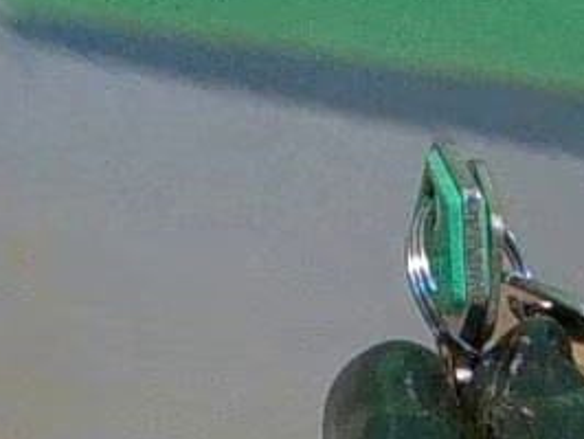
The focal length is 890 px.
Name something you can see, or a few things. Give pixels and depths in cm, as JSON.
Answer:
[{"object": "keys", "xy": [457, 249], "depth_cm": 9.6}]

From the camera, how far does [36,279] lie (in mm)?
416

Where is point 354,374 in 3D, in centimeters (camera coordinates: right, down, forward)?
(0.6, 1.6, 9.0)

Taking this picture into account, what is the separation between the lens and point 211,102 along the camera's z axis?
0.336 metres

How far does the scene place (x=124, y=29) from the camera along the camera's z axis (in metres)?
0.327

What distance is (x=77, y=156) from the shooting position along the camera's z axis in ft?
1.202

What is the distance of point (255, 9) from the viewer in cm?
30.5

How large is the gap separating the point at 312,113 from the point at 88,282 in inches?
5.65

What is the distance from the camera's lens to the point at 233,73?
32.6 cm

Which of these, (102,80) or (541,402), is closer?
(541,402)

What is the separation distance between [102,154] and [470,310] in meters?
0.286

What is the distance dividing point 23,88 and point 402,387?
0.979 ft

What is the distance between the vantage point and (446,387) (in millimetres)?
87

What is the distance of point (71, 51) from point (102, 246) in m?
0.091

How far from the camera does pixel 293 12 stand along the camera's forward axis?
302mm

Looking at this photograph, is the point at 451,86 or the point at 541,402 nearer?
the point at 541,402

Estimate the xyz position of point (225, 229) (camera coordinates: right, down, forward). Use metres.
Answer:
(-0.027, 0.005, 0.370)
